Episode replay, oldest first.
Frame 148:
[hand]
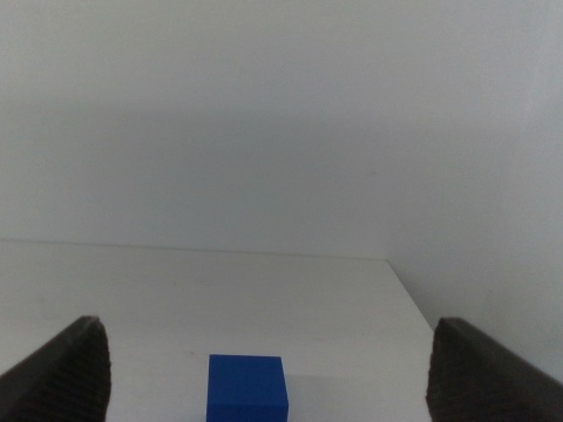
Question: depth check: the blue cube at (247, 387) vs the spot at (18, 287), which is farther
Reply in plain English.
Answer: The spot at (18, 287) sits farther back.

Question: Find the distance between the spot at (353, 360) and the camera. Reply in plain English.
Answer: About 468 mm.

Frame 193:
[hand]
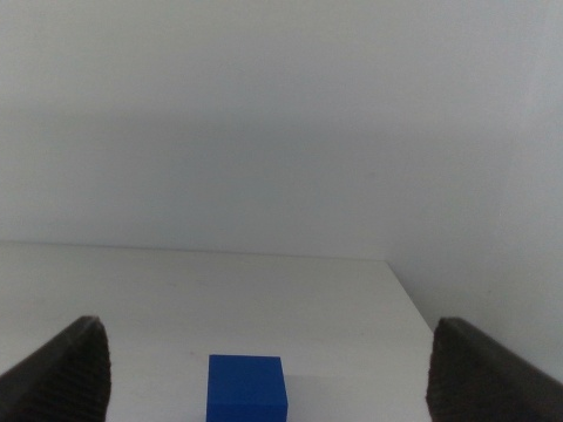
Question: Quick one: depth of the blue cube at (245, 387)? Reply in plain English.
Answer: Close to 339 mm.

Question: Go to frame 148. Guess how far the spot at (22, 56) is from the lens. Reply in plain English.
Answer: Close to 576 mm.

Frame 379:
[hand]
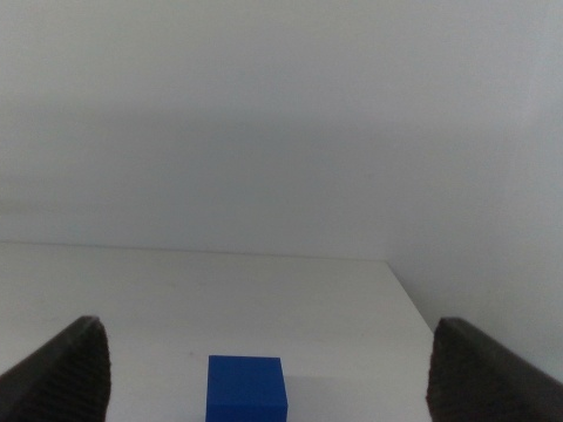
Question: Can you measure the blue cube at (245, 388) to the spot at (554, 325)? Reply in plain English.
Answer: Straight line: 400 mm.

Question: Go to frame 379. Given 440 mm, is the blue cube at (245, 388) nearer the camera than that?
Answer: yes

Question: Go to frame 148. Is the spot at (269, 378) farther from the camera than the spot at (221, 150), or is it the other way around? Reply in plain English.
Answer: It would be the spot at (221, 150).

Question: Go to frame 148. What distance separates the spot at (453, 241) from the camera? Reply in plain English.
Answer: 702 mm.

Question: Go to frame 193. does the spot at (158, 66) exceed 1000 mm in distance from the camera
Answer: no

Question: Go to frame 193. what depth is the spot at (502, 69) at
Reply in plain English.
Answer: The camera is 634 mm from the spot at (502, 69).

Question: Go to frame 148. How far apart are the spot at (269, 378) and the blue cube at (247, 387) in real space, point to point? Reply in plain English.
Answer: Roughly 18 mm.

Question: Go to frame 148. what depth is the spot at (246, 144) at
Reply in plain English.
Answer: I'd say 633 mm.

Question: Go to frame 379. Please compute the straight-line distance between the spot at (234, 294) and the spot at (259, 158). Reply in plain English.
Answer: It comes to 170 mm.

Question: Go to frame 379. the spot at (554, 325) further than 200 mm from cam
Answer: yes

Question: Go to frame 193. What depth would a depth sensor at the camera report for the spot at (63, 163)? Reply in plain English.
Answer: 619 mm or so.

